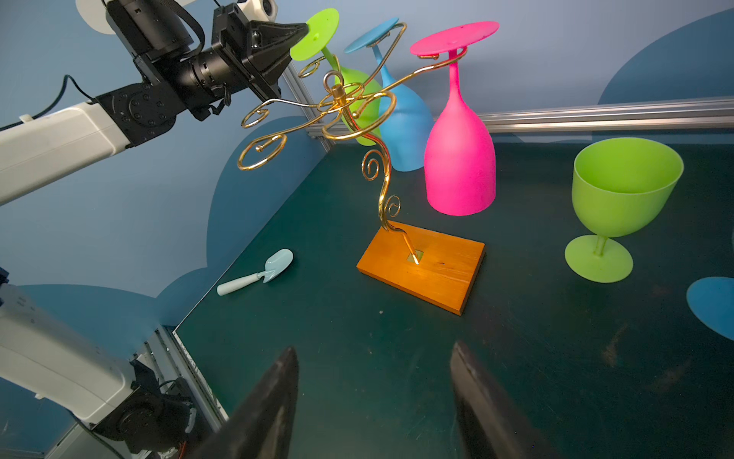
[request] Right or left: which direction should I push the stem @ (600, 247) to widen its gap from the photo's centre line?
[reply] right
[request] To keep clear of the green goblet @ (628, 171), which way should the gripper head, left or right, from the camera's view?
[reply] left
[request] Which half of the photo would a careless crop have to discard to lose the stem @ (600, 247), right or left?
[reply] right
